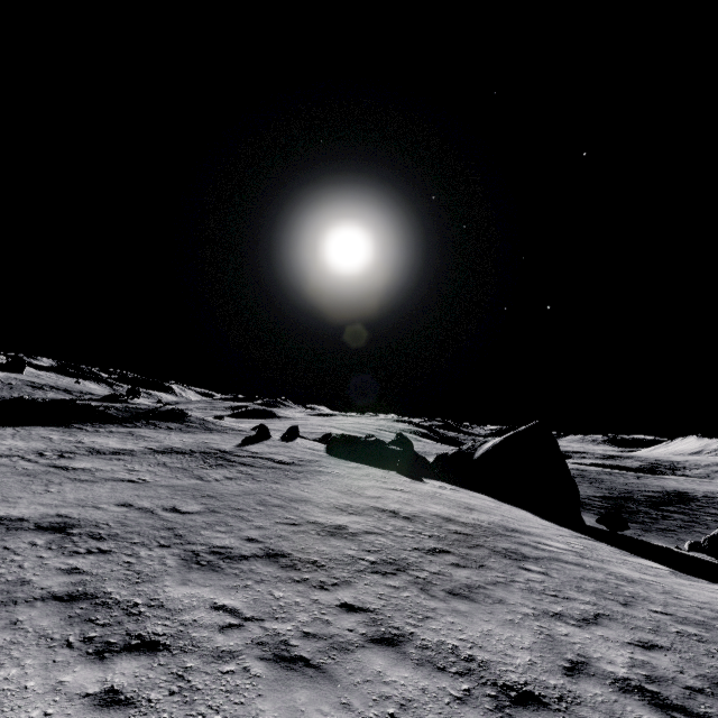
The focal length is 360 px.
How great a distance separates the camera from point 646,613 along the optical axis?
850 centimetres

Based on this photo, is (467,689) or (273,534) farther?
(273,534)

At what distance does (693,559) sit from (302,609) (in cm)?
1909

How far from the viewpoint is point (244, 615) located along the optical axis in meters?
6.64

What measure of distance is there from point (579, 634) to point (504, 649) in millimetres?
1971

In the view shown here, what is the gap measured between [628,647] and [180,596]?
8.74 m

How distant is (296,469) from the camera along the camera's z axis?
21703 mm

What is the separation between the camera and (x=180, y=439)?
2862 centimetres

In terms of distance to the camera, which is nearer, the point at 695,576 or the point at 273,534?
the point at 273,534

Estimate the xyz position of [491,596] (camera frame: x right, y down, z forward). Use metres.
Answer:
(3.11, 5.56, 8.41)

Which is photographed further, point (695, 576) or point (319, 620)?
point (695, 576)

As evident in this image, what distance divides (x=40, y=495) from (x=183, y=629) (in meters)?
10.00

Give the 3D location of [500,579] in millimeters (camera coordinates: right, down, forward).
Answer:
(3737, 5805, 9453)

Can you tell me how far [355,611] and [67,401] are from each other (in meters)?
39.7

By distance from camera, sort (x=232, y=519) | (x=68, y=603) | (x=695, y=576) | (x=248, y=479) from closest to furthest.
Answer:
(x=68, y=603) < (x=232, y=519) < (x=695, y=576) < (x=248, y=479)

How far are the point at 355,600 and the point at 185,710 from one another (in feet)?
12.4

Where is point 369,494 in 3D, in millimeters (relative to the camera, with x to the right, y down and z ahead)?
(520, 6602, 17531)

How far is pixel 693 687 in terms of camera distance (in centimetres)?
595

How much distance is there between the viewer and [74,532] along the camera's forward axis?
373 inches

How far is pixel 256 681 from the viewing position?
5.08 metres

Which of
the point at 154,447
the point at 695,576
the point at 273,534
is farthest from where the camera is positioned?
the point at 154,447

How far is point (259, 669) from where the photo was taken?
5.33 meters

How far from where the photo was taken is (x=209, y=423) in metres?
40.9
